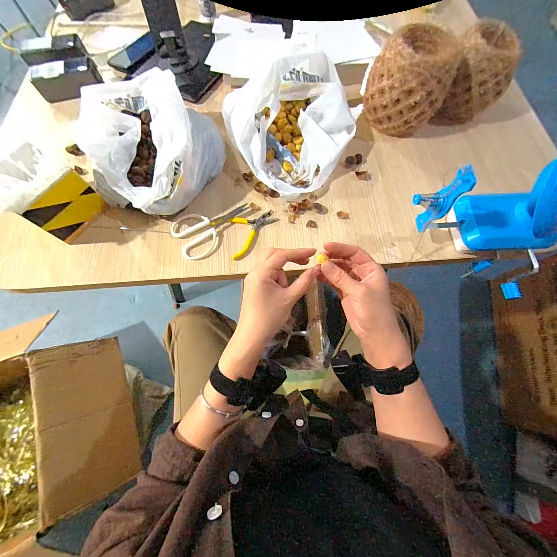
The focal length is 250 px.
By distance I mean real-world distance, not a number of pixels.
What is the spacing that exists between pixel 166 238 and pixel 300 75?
0.422m

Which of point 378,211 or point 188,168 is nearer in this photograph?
point 188,168

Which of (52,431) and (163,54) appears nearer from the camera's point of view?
(163,54)

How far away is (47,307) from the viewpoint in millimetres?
1234

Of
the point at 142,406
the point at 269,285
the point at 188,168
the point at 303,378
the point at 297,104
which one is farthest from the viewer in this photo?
the point at 142,406

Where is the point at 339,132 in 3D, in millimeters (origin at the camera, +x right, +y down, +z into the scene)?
(123, -297, 513)

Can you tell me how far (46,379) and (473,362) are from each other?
1.062 m

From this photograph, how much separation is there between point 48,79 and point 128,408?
88.1 cm

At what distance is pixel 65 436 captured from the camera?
0.671 meters

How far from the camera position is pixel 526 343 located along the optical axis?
3.234ft

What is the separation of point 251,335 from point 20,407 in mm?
1048

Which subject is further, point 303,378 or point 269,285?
point 303,378

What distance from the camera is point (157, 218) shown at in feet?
1.553

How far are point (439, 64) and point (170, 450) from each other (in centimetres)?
69.9

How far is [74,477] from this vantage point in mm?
661

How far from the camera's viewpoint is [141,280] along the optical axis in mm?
438

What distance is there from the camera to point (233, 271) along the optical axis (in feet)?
1.451

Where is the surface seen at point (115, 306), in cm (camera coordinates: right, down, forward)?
(-78.6, 13.7, 122.0)

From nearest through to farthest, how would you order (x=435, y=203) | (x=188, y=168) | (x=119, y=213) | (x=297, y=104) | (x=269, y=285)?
1. (x=269, y=285)
2. (x=435, y=203)
3. (x=188, y=168)
4. (x=119, y=213)
5. (x=297, y=104)

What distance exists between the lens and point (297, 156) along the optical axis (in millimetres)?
510

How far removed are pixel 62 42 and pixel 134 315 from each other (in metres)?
0.964

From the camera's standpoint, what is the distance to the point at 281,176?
1.655 ft

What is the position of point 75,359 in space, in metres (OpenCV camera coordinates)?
(-0.614, 0.244, 0.765)
